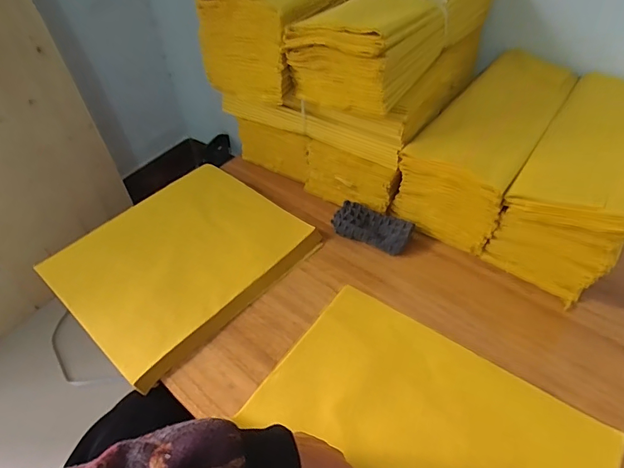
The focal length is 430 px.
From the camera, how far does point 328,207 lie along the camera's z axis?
658mm

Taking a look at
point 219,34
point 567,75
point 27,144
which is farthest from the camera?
point 27,144

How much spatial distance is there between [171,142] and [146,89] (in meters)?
0.170

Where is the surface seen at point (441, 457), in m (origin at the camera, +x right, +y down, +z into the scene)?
(0.122, 0.210, 0.402)

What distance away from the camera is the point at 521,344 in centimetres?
48.4

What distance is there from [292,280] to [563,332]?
0.326 metres

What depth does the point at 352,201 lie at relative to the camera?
63.5 centimetres

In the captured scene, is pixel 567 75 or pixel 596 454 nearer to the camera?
pixel 596 454

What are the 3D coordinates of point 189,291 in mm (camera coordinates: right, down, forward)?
(-153, 71, 534)

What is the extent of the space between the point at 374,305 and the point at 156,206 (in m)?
0.366

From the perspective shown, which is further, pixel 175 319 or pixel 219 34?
pixel 219 34

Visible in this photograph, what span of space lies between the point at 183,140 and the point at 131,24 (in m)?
0.355

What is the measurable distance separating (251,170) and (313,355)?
0.357 meters

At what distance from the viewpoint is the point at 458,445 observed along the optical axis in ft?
1.333

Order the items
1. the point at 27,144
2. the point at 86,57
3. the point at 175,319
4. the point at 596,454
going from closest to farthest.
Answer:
the point at 596,454
the point at 175,319
the point at 27,144
the point at 86,57

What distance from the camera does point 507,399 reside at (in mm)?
425

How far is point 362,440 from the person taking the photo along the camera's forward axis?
0.416 metres

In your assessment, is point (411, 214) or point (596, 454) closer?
point (596, 454)

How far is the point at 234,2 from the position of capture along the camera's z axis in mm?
525

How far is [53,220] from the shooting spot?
3.323 ft

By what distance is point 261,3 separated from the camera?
1.687ft

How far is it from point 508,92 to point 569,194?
21.3 cm

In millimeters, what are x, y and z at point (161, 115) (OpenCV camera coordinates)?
(-452, -355, 1280)
